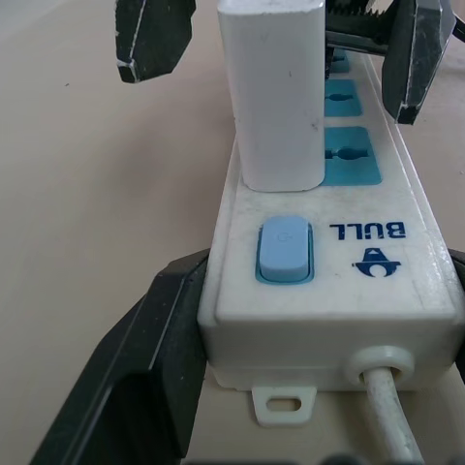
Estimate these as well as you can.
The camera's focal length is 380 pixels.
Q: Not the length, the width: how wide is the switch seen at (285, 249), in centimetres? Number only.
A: 1.1
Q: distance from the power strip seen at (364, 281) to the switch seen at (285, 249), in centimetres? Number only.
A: 1.9
